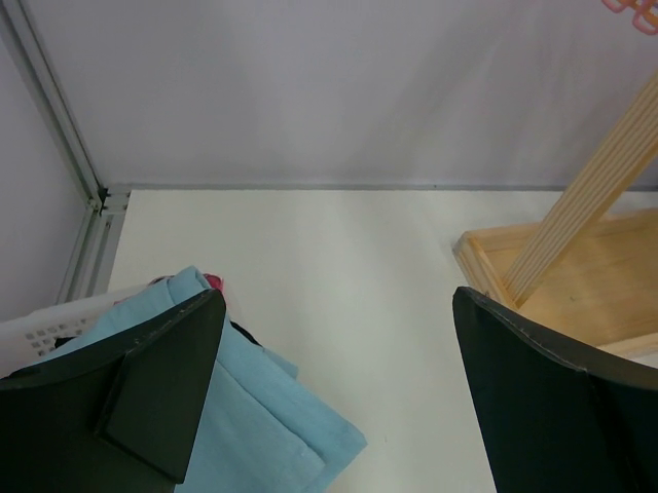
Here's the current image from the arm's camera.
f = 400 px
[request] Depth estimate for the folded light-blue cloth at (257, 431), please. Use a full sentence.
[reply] The folded light-blue cloth at (257, 431) appears at a camera distance of 30.2 centimetres.
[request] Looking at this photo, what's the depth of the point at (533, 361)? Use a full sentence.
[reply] Looking through the camera, the point at (533, 361) is about 8.8 centimetres away.
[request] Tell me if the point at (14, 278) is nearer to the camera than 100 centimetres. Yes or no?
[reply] yes
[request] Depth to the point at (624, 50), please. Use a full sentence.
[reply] From the viewpoint of this photo, the point at (624, 50) is 63.0 centimetres away.
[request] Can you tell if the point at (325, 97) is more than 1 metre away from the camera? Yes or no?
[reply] no
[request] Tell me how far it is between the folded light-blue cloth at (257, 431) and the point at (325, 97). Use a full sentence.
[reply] Taking depth into account, the folded light-blue cloth at (257, 431) and the point at (325, 97) are 49.0 centimetres apart.
